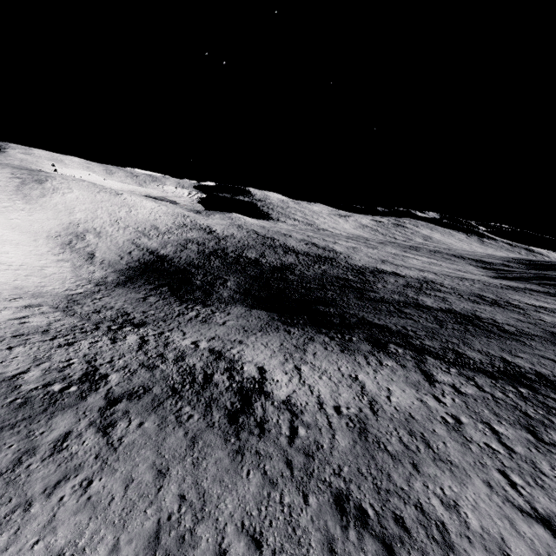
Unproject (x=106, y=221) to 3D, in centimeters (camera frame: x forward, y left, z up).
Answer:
(7925, 4891, 1622)

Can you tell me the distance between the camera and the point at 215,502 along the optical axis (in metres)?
9.19

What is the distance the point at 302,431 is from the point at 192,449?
5.08 m

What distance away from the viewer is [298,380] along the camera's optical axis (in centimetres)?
1889

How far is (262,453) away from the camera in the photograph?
1161cm

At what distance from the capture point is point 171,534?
8.03m

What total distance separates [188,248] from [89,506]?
73418 mm

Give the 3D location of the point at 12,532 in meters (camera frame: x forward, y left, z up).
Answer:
(7.62, 7.28, -6.97)

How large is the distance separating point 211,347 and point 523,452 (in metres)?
20.8

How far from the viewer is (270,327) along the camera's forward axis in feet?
106

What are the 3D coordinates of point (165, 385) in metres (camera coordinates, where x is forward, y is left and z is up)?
(16.72, 6.77, -6.45)

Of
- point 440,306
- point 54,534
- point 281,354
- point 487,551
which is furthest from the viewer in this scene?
point 440,306

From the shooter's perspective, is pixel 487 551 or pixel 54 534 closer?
pixel 54 534

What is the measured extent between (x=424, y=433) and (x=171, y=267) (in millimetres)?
60390

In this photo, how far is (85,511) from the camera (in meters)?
8.44

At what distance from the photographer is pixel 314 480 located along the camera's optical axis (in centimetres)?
1045

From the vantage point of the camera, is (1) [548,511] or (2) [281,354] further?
(2) [281,354]

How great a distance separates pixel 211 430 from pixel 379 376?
1272 cm

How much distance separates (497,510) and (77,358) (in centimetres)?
2407

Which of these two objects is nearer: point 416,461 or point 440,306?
point 416,461

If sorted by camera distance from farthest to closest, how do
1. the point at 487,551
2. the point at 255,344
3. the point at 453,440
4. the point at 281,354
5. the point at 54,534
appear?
the point at 255,344, the point at 281,354, the point at 453,440, the point at 487,551, the point at 54,534

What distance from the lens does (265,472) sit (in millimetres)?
10656

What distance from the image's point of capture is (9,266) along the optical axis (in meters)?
45.2
